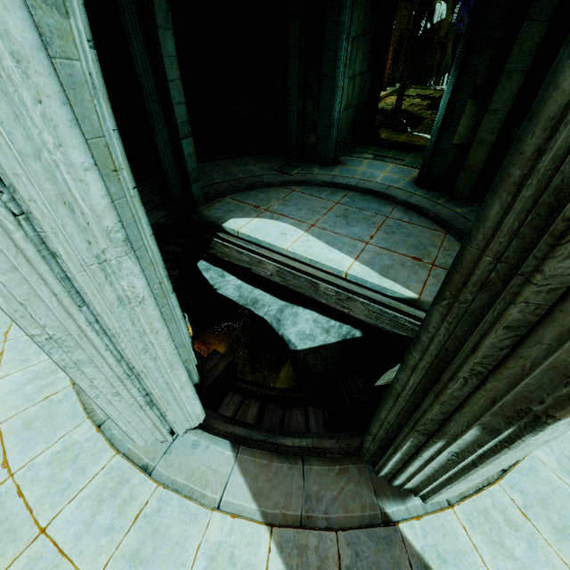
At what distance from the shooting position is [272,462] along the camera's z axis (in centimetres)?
366

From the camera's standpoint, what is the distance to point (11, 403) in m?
4.23

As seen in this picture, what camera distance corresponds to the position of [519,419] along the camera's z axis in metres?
1.89

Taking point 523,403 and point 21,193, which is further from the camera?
point 523,403

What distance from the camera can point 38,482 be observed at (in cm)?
350

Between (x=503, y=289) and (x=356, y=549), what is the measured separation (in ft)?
10.7

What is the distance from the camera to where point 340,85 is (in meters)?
9.35

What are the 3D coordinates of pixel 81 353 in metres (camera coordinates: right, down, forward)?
(-1.75, 0.59, 2.45)

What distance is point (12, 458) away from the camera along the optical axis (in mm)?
3695

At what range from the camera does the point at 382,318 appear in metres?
6.12

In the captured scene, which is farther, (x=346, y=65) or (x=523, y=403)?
(x=346, y=65)

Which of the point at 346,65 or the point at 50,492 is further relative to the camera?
the point at 346,65

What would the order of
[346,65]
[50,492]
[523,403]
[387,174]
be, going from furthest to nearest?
[387,174] → [346,65] → [50,492] → [523,403]

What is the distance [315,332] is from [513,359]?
6001mm

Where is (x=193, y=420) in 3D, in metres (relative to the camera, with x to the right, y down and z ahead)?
(-1.23, 1.83, 3.85)

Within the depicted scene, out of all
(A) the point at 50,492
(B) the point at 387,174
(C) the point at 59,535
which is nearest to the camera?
(C) the point at 59,535

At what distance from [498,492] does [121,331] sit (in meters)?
4.60

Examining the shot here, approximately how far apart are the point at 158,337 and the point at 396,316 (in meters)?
4.74

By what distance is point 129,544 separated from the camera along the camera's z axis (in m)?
3.09

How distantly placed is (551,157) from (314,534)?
3913mm

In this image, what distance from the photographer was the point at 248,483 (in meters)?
3.50

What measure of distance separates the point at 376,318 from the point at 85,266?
551cm

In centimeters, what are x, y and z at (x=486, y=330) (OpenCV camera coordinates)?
(114, 26, 162)
